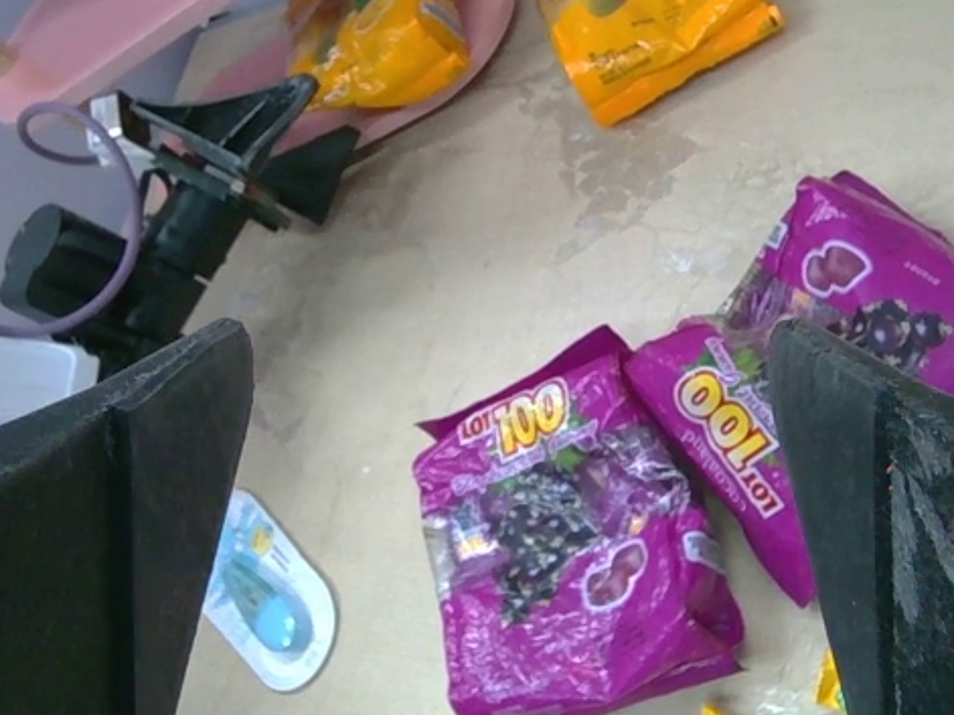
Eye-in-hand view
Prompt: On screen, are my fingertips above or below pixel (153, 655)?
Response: Above.

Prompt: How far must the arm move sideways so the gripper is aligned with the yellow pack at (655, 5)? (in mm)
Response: Right: 86 mm.

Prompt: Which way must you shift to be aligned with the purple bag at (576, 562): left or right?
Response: Right.

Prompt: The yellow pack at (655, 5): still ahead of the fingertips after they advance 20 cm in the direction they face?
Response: Yep.

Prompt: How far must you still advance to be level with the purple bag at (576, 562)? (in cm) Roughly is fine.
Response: 6 cm.

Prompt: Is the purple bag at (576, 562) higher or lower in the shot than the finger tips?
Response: Lower.

